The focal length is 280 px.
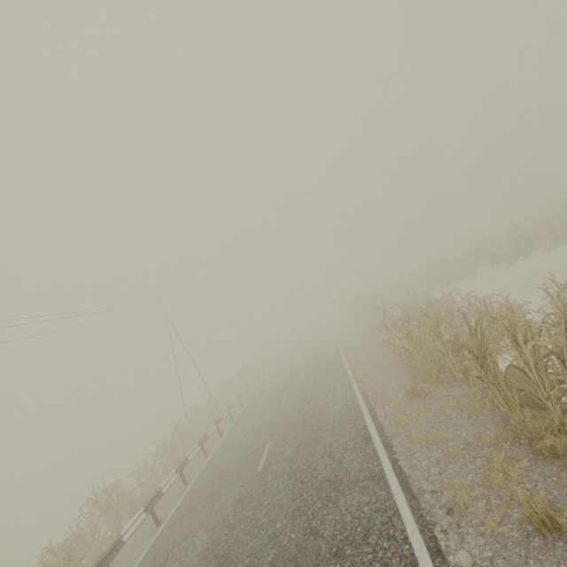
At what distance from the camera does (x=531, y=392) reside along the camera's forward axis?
5.16m

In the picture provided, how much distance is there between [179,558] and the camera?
21.7ft

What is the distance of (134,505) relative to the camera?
11.4m

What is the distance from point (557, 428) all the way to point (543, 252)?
17.2 metres

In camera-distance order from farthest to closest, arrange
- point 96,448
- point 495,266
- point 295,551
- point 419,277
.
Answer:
1. point 96,448
2. point 419,277
3. point 495,266
4. point 295,551

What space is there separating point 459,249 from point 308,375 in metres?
30.1

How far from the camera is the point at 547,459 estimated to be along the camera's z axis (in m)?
4.36

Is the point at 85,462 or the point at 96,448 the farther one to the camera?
the point at 96,448

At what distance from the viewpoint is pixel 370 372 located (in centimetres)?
1197

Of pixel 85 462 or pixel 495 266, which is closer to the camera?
pixel 495 266

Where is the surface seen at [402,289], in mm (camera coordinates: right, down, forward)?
(10298, 498, 24500)

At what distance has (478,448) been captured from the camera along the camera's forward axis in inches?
207

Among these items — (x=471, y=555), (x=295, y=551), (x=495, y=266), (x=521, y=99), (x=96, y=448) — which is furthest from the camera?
(x=96, y=448)

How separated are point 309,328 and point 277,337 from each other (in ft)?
23.3

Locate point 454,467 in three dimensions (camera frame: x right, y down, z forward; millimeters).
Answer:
(3118, 3344, 5156)

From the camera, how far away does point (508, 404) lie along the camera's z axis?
528 cm

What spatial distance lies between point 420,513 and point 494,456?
1.54m

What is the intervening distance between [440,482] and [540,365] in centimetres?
275

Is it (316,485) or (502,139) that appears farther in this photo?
(502,139)

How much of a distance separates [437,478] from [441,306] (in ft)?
30.8

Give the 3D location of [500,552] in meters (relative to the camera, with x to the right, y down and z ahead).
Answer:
(2.72, 3.38, 3.56)
